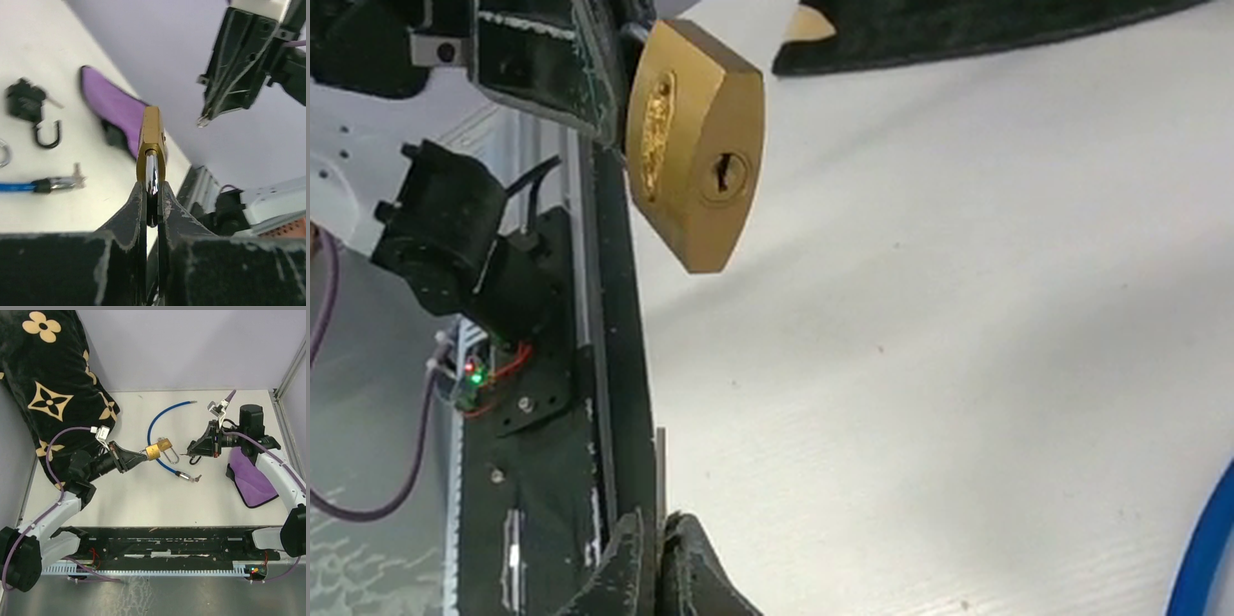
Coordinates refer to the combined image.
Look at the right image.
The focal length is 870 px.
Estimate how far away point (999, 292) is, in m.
0.448
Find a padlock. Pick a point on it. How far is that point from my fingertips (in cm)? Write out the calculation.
Where the fingertips would meet: pixel (663, 530), depth ≈ 14.9 cm
Padlock: pixel (695, 145), depth ≈ 18.4 cm
Ahead = object depth - fingertip depth = 18.4 - 14.9 = 3.5 cm
Right of the fingertips ≈ 0.6 cm
Down from the fingertips ≈ -7.8 cm
Distance = √(ahead² + right² + down²) = √(3.5² + 0.6² + (-7.8)²) = 8.6 cm
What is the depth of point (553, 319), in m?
0.626
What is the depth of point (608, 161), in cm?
70.0
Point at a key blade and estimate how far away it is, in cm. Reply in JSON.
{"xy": [657, 479], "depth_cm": 51.6}
